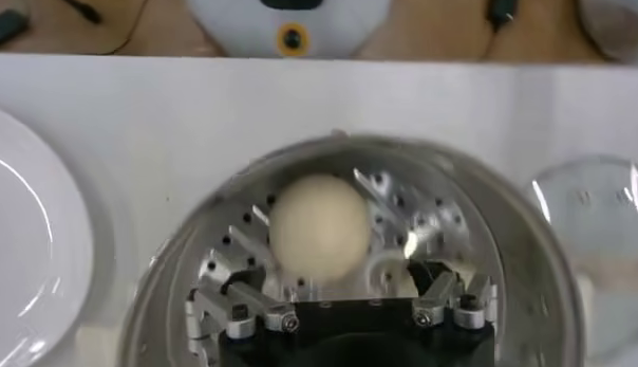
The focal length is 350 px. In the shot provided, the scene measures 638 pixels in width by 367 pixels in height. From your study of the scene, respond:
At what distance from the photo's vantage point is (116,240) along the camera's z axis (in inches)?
15.75

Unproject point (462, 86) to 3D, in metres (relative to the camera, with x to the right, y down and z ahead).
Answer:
(0.180, -0.122, 0.437)

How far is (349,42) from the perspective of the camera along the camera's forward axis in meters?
0.953

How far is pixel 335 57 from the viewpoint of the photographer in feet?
3.119

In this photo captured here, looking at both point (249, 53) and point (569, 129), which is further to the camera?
point (249, 53)

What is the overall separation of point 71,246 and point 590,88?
671mm

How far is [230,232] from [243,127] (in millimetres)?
176

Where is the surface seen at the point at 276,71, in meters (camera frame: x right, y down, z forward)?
(-0.050, -0.130, 0.406)

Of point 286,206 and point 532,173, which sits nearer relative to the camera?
point 286,206

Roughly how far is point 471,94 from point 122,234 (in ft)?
1.498

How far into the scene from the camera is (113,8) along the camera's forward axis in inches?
47.04

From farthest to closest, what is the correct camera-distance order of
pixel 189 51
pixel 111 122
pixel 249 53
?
pixel 189 51, pixel 249 53, pixel 111 122

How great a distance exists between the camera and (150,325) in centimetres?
22.3

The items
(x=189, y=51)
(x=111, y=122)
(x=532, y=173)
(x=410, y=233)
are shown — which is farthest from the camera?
(x=189, y=51)

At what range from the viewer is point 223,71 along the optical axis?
1.303 ft

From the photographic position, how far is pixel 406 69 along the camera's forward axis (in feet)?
1.397

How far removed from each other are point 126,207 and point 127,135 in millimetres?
82

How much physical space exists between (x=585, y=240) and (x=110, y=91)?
63.1 centimetres

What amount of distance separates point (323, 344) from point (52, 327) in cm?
40.9

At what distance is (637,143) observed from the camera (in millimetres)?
478

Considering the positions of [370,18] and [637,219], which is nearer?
[637,219]

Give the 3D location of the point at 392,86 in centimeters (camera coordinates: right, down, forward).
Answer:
(8.9, -11.8, 42.6)

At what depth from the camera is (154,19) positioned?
1205 mm
